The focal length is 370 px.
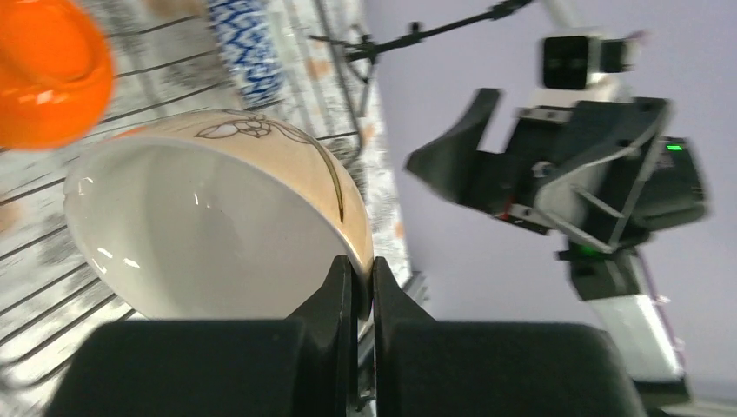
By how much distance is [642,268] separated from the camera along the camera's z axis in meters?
0.370

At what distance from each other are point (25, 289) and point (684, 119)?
932mm

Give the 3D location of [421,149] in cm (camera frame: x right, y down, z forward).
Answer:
(3.6, -4.4, 26.3)

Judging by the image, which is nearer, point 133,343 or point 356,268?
point 133,343

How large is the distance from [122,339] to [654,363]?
0.528 m

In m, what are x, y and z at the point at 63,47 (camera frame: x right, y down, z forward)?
(-0.188, -0.101, 0.226)

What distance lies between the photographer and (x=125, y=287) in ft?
0.506

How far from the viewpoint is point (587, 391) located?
0.030 meters

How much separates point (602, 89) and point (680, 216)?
0.125m

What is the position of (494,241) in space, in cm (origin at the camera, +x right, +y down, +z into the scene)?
(29.3, 6.8, 88.5)

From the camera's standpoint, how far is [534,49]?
73.0cm

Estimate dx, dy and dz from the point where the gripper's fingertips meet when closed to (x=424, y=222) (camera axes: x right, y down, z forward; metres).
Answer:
(0.138, 0.007, 0.793)

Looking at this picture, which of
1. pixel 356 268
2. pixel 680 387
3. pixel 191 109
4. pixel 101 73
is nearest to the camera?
pixel 356 268

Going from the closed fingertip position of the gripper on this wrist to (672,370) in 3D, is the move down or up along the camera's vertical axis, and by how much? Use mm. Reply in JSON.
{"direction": "down", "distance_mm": 157}

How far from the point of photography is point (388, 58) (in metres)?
0.852

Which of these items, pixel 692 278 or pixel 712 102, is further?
pixel 692 278

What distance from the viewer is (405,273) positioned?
0.893 meters

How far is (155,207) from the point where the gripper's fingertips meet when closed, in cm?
8.8

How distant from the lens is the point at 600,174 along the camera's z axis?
0.231 meters

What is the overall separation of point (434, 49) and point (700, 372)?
875mm

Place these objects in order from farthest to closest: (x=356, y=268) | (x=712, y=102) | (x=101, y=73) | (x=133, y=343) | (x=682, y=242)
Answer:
1. (x=682, y=242)
2. (x=712, y=102)
3. (x=101, y=73)
4. (x=356, y=268)
5. (x=133, y=343)

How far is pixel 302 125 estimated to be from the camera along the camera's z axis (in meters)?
0.568

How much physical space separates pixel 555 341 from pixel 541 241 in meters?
0.888

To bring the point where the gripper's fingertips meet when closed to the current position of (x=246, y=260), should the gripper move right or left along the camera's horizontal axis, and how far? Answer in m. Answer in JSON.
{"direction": "left", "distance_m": 0.055}

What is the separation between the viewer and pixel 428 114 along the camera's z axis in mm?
855

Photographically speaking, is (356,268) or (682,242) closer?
(356,268)
